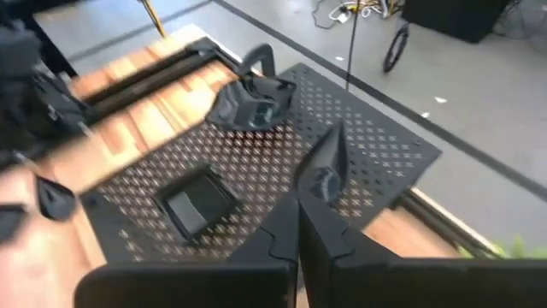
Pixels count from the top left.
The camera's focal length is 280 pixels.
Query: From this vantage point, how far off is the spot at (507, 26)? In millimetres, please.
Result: Depth: 2043 mm.
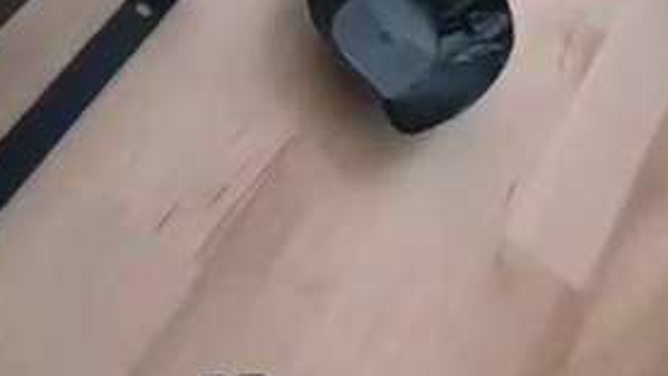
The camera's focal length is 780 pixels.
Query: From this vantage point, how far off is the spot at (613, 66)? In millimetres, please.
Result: Depth: 402 mm.
